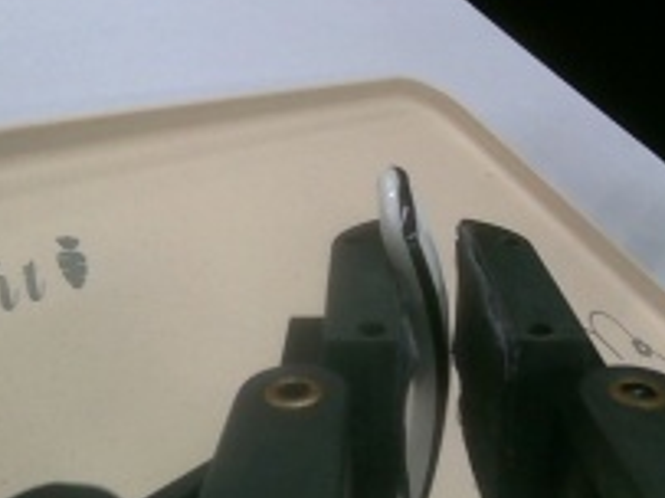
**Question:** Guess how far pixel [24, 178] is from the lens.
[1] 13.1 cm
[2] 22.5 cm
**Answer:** [2] 22.5 cm

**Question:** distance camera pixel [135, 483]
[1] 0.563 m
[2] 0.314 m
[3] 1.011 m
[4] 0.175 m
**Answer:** [4] 0.175 m

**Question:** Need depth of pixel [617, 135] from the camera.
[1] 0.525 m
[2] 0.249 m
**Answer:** [1] 0.525 m

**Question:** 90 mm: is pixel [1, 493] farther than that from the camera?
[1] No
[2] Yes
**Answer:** [2] Yes

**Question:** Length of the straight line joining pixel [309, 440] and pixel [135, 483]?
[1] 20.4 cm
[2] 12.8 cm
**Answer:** [2] 12.8 cm

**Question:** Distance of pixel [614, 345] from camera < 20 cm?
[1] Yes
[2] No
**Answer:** [2] No

